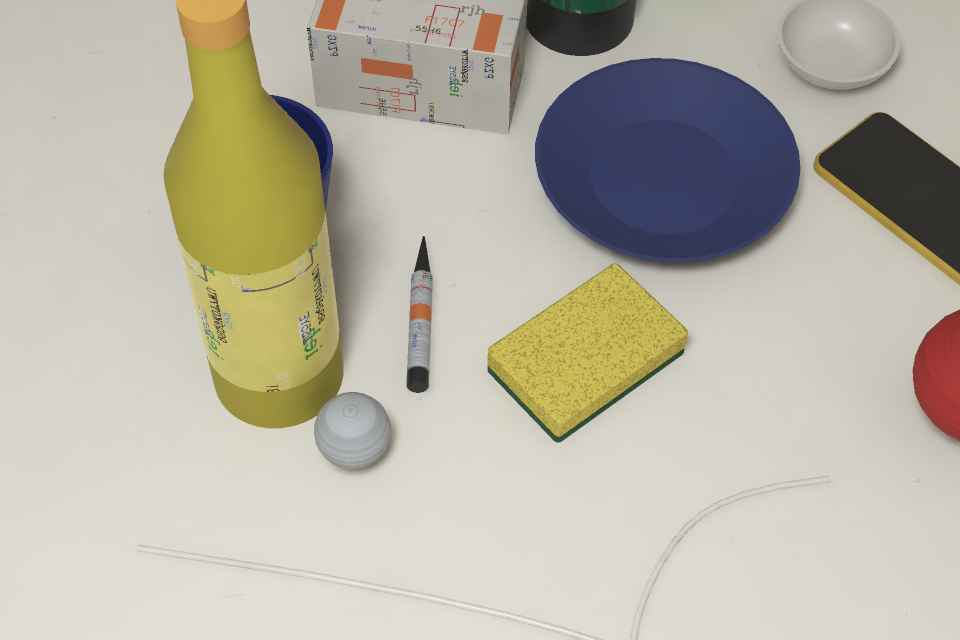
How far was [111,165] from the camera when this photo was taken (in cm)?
102.3

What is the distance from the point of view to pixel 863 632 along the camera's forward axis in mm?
847

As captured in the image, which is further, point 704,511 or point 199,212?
point 704,511

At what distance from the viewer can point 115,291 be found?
96.8 centimetres

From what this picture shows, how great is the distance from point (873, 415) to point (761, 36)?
302 millimetres

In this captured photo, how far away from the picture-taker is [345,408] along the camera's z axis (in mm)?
873

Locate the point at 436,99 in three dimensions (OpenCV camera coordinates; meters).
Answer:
(-0.028, -0.141, 1.024)

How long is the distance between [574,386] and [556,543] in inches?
3.55

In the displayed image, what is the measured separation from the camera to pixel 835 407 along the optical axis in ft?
3.036

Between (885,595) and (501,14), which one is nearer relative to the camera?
(885,595)

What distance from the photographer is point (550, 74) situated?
3.510 ft

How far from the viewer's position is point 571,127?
40.33 inches

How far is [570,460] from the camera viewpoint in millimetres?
904

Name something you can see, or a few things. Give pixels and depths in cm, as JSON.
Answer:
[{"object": "box", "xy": [420, 59], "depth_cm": 99.6}, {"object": "plate", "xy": [667, 160], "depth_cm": 102.3}]

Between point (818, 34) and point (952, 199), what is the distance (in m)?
0.159

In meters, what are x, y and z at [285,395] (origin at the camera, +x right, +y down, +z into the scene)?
(-0.108, 0.042, 0.887)

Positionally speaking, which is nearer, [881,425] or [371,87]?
[881,425]

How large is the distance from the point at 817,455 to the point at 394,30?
0.363 m
